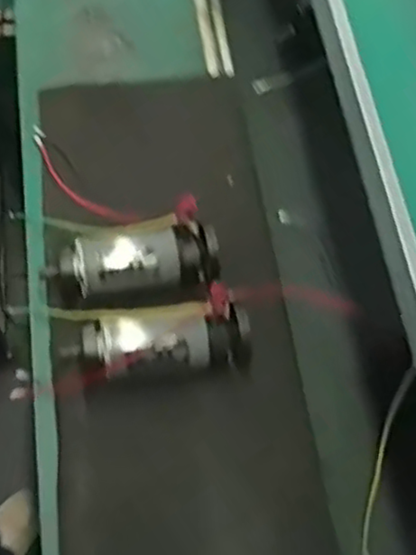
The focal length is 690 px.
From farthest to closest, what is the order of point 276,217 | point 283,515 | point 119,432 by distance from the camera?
point 276,217 → point 119,432 → point 283,515

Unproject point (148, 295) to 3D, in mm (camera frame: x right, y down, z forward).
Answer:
(-80, 24, 913)

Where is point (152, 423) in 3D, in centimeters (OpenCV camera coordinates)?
(-7.5, 19.3, 92.0)

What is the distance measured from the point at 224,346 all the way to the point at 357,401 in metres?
0.174

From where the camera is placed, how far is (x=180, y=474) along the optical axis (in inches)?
35.05

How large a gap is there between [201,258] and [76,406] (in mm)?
259

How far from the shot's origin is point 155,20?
1.232 meters

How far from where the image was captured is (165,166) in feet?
3.521

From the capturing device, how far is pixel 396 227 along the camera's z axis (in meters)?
0.625

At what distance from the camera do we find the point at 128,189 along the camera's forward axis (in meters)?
1.060

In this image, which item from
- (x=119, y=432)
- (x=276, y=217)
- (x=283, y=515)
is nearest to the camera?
(x=283, y=515)

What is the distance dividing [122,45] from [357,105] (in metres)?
0.573

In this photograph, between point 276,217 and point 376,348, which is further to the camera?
point 276,217

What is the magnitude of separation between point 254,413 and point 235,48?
0.588m

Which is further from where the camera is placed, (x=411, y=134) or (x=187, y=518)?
(x=411, y=134)

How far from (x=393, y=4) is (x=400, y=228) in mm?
456

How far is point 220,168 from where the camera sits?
3.478 ft

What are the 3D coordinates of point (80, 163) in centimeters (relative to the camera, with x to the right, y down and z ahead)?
(-20.2, -18.0, 107.9)

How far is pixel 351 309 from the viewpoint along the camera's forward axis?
0.898 m

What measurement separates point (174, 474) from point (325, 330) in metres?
0.265

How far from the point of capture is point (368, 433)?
859 millimetres

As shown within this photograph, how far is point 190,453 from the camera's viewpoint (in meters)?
0.899
